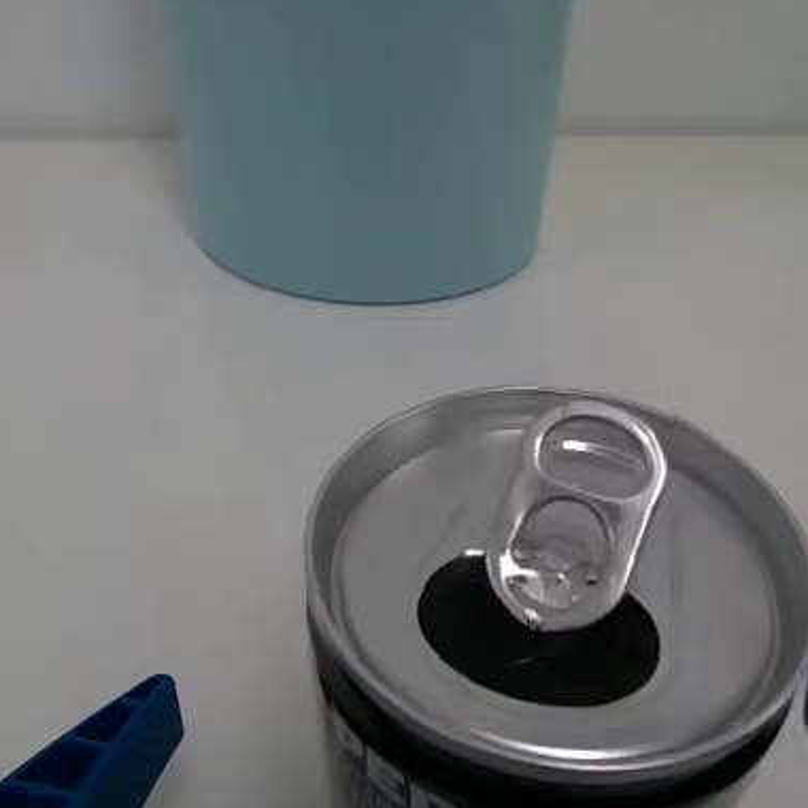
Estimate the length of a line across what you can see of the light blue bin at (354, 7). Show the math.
Real size ≈ 13.7 cm
Opposite edges: (166, 39), (566, 39)
Apparent size = 566 − 166 = 400 px
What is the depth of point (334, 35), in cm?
25.3
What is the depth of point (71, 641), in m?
0.179
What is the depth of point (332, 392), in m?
0.265
